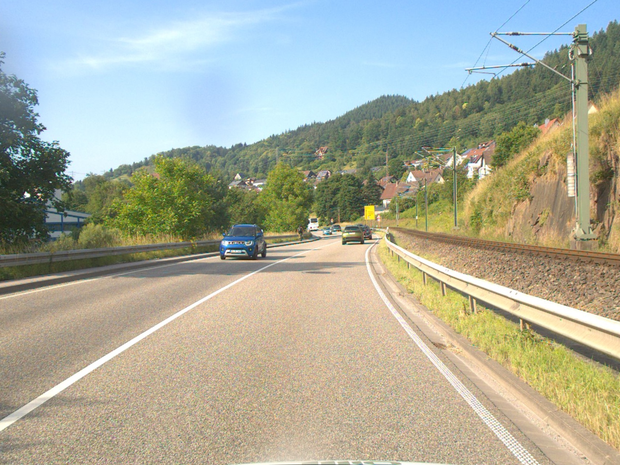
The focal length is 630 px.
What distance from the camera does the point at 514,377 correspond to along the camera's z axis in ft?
20.1

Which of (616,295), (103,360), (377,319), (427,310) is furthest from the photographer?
(427,310)

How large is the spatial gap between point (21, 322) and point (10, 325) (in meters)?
0.32

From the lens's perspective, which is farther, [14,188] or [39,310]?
[14,188]

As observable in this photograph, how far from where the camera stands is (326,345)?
26.1ft

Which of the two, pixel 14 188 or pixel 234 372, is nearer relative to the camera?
pixel 234 372

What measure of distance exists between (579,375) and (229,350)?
389 centimetres

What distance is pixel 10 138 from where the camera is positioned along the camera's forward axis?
705 inches

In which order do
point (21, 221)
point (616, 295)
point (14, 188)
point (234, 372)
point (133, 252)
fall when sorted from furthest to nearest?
point (133, 252) > point (14, 188) > point (21, 221) > point (616, 295) > point (234, 372)

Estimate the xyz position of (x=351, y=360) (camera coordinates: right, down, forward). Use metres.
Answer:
(0.46, 1.37, 7.01)

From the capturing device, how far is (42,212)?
21877 millimetres

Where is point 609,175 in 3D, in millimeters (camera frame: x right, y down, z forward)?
(11538, -2086, 23948)

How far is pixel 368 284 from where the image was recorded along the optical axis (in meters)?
15.9

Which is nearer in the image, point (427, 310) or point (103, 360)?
point (103, 360)

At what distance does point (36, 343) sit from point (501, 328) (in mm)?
5868

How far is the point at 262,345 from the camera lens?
25.8 feet

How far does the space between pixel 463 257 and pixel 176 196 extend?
21906 millimetres

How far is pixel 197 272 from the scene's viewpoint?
18824 mm

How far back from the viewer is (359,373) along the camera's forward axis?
6482 mm

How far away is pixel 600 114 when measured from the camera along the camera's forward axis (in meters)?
26.8

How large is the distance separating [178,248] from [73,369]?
26325 millimetres

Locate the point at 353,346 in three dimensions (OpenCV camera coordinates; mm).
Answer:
(546, 1354, 7805)

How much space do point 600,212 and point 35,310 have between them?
20.8 metres
